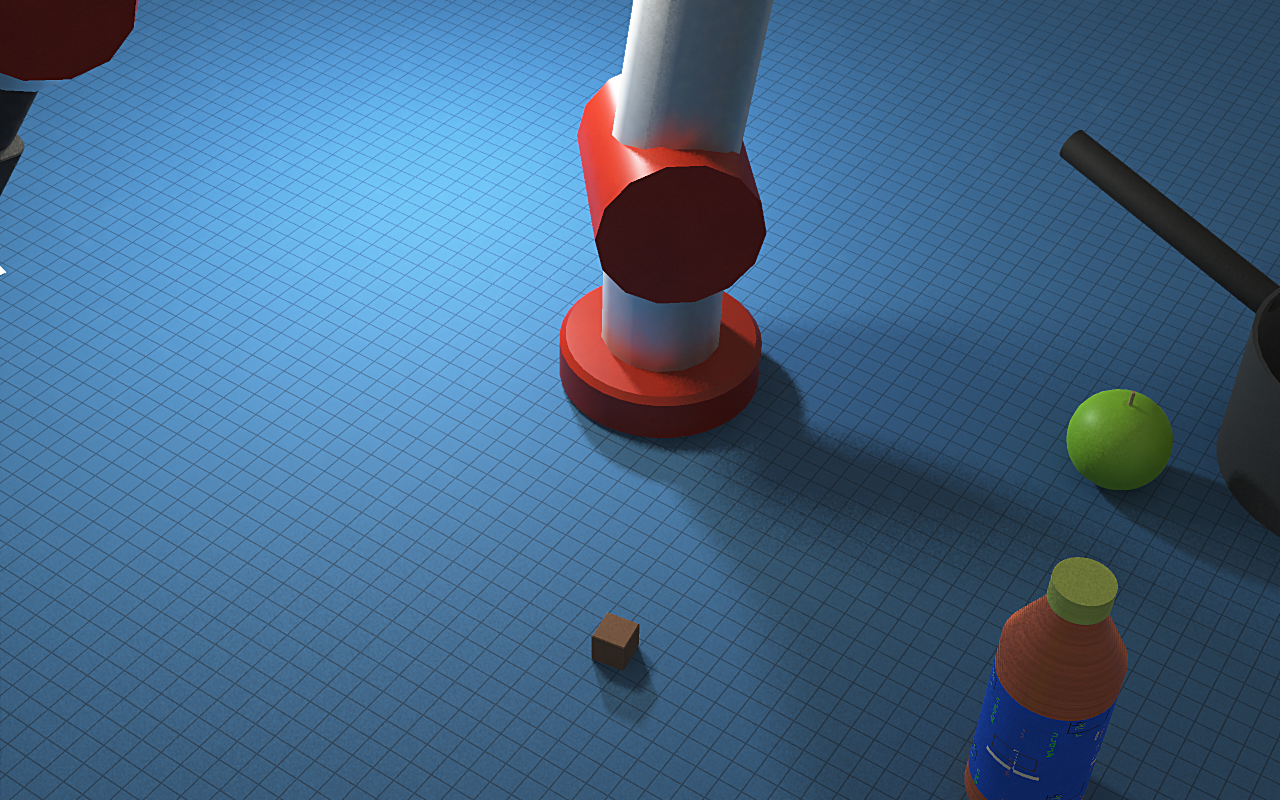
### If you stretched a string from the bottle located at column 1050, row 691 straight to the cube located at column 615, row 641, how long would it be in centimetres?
24.4 cm.

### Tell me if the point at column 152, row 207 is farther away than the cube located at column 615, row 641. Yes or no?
Yes.

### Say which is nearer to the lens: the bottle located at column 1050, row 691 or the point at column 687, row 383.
The bottle located at column 1050, row 691.

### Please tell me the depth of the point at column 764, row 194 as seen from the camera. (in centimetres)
128.7 cm.

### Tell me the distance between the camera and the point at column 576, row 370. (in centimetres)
108.5 cm.

